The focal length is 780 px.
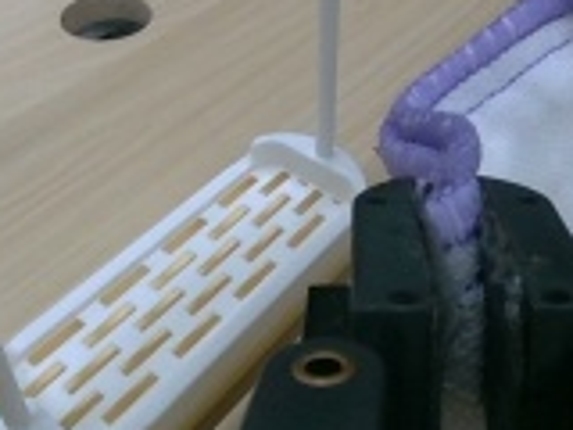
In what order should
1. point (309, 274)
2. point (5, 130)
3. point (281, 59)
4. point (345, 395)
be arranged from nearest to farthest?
point (345, 395) < point (309, 274) < point (5, 130) < point (281, 59)

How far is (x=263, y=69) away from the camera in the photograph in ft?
1.352

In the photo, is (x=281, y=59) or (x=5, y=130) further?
(x=281, y=59)

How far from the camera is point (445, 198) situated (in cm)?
10.2

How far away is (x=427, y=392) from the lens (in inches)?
3.03

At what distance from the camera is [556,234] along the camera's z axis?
86 mm

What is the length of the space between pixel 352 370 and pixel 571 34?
3.67 inches

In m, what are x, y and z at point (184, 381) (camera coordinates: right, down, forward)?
(-0.032, 0.053, 0.256)

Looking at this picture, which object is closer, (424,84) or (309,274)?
(424,84)

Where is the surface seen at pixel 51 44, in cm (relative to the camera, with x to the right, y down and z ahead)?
(-12.2, -9.0, 42.6)

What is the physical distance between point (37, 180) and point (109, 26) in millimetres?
129

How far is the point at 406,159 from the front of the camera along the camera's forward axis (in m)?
0.111

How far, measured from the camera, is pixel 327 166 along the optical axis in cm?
32.4

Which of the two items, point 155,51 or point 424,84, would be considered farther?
point 155,51

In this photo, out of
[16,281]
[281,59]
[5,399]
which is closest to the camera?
[5,399]

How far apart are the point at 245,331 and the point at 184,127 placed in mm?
140

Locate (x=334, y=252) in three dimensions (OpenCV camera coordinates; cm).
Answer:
(2.0, 1.4, 30.2)

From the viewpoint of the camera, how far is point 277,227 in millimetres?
319

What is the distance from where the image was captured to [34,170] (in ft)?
1.178

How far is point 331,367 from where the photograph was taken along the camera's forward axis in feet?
0.234

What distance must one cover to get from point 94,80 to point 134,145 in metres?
0.056

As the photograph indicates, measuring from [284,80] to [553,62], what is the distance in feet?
0.933

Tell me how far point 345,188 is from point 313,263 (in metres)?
0.043
